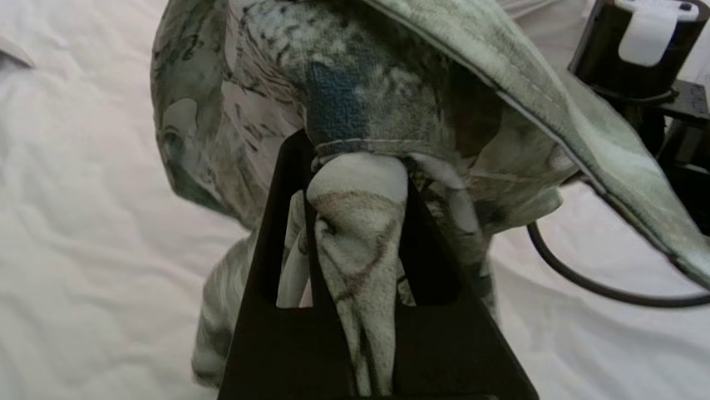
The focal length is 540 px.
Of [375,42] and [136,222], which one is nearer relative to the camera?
[375,42]

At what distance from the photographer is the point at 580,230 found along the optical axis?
685mm

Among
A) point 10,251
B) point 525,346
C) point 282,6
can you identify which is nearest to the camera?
point 282,6

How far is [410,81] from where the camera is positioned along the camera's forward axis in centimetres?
12.3

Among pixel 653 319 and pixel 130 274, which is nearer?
pixel 130 274

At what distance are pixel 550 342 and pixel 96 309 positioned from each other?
0.438 meters

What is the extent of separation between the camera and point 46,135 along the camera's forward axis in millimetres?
536

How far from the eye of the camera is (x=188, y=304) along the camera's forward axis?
483mm

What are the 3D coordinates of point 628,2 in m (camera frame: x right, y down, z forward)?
(0.151, -0.111, 0.316)

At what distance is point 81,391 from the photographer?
421 mm

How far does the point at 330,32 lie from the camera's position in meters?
0.121

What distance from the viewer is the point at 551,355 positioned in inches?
22.31

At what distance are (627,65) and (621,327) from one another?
0.363 m

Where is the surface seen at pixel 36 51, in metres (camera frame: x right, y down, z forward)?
(-0.376, -0.175, 0.589)

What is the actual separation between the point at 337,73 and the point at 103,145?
50.5 cm

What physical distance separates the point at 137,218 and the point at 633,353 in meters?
0.517

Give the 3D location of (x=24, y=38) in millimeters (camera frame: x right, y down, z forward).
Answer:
(-394, -192, 592)

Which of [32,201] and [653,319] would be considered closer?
[32,201]

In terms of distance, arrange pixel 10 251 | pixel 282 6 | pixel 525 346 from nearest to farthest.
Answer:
pixel 282 6 < pixel 10 251 < pixel 525 346

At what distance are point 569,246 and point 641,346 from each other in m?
0.122

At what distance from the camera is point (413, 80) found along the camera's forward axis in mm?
124

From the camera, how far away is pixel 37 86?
565mm

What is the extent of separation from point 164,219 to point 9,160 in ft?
0.566
